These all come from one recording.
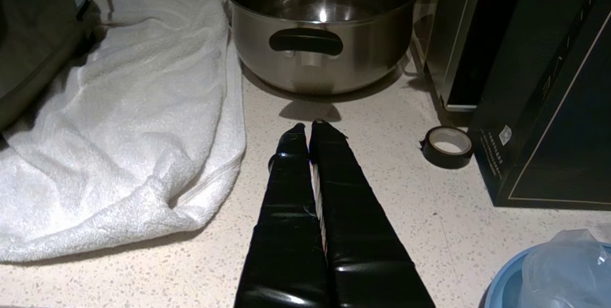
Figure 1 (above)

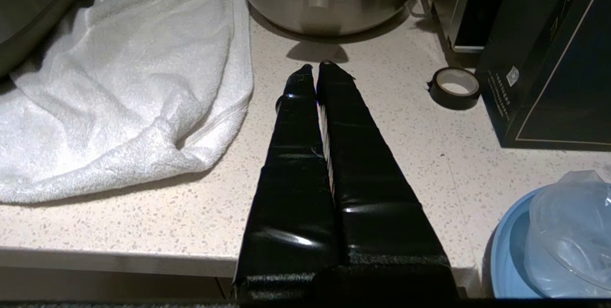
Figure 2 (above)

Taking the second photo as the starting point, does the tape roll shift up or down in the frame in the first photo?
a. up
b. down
b
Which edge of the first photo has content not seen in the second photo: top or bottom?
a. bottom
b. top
b
